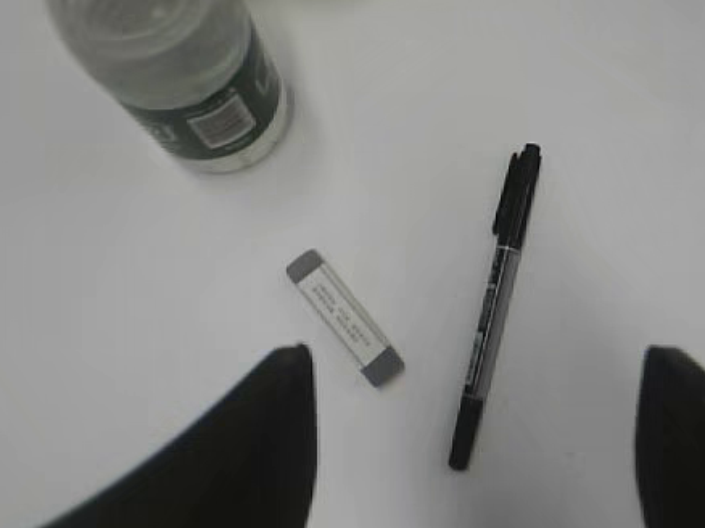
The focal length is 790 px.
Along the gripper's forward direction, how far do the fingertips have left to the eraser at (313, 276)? 19.9 cm
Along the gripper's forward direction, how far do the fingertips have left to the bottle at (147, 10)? 15.1 cm
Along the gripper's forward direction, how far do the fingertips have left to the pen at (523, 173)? 22.8 cm
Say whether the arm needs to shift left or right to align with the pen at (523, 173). right
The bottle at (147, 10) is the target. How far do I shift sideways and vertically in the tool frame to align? left 10.0 cm, up 3.6 cm
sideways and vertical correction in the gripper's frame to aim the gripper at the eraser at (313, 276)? left 6.5 cm, down 8.1 cm
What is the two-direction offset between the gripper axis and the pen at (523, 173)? right 2.6 cm, down 4.5 cm
